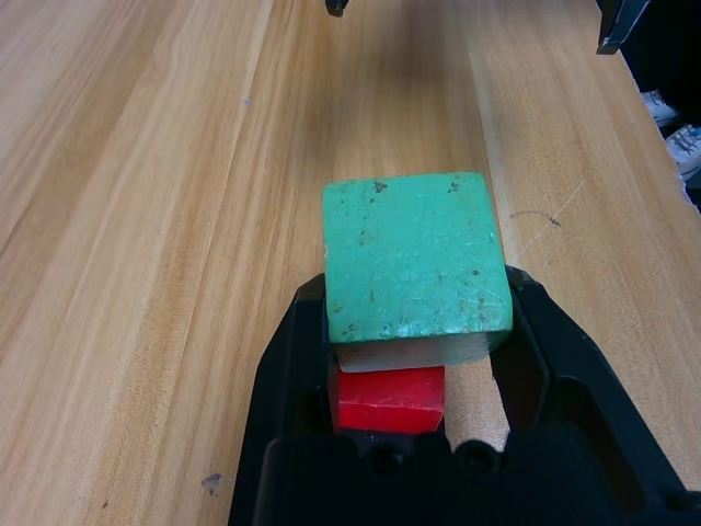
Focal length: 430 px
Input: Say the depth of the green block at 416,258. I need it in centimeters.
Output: 9.6 centimeters
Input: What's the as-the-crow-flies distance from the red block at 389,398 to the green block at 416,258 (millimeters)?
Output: 51 millimeters
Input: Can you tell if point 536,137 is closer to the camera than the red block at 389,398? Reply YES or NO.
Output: NO
